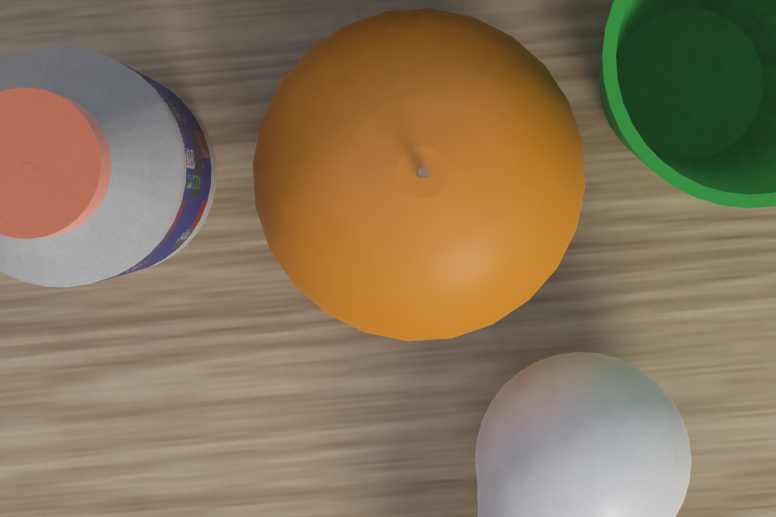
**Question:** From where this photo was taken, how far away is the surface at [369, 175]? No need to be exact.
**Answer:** around 14 in

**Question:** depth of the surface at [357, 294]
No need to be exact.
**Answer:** around 15 in

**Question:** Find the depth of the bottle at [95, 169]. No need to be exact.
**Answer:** around 13 in

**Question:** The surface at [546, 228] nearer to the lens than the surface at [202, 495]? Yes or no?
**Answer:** yes

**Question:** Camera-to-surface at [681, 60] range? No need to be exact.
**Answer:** around 17 in

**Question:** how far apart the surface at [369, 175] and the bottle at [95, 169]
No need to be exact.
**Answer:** around 3 in

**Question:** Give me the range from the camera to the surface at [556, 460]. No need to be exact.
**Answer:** around 15 in

